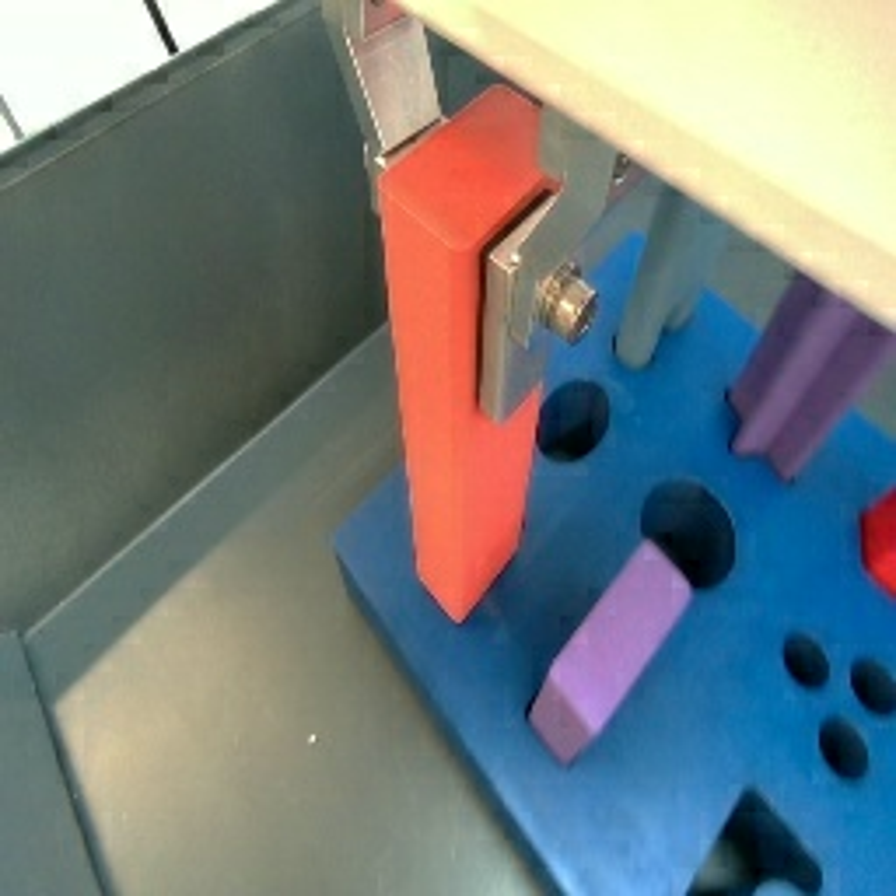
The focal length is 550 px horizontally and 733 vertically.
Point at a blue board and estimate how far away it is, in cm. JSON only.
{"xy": [715, 722], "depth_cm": 21.5}
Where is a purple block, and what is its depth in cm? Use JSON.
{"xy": [603, 659], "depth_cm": 17.5}
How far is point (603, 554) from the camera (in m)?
0.245
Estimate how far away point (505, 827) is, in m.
0.239
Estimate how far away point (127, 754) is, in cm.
25.8
